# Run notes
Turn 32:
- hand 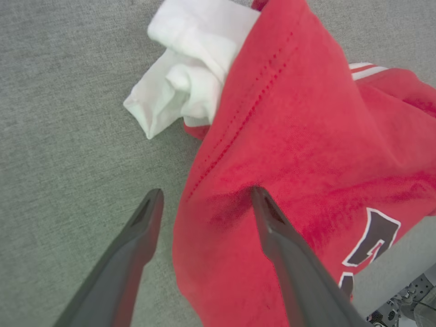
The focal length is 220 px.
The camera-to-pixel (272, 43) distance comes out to 8.7 cm.
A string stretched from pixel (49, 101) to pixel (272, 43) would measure 11.9 cm.
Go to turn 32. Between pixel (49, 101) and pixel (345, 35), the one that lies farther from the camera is pixel (345, 35).
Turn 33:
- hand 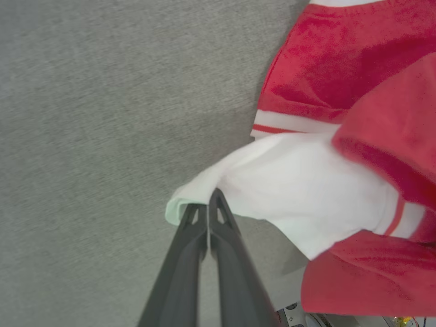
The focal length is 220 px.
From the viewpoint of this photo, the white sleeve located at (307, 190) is 12.7 cm away.
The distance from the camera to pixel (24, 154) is 12.7 cm.
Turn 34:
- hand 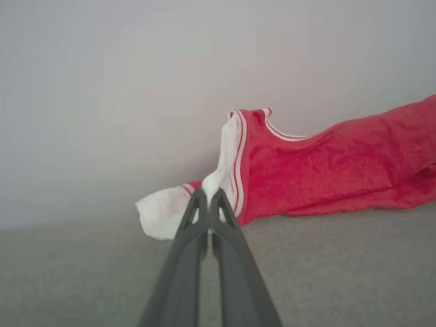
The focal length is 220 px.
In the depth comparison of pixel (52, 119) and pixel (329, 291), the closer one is pixel (329, 291).
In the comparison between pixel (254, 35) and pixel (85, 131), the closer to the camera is pixel (254, 35).
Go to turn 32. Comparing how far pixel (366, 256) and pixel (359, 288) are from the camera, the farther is pixel (359, 288).
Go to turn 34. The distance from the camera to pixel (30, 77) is 23.5 cm.
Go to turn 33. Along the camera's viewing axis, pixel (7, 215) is 13.4 cm out.
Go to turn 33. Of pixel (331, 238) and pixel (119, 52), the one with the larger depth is pixel (331, 238).
